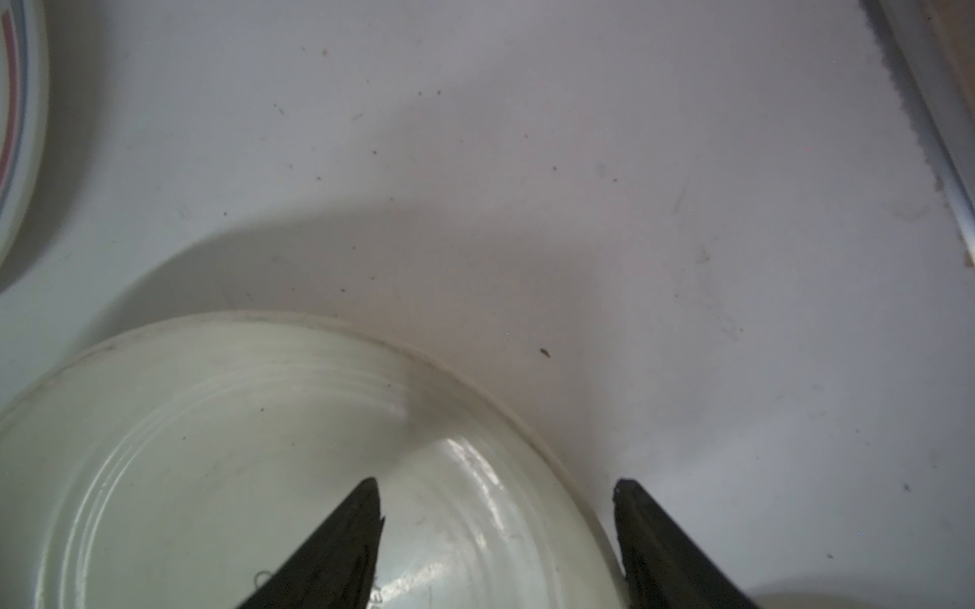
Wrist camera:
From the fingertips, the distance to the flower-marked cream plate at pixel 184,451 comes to 9 centimetres.
